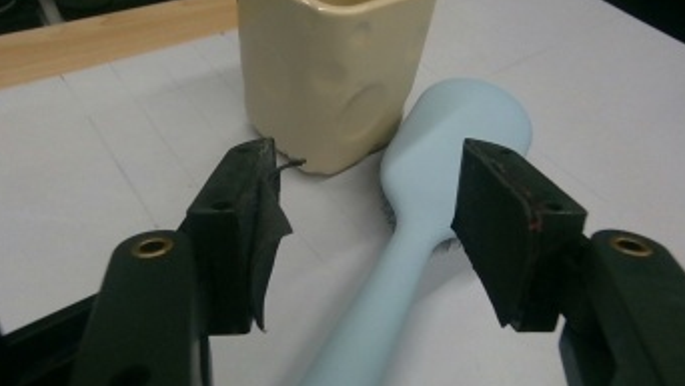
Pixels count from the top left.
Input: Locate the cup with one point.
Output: <337, 57>
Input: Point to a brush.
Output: <423, 233>
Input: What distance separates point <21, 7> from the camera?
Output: ~146.9 centimetres
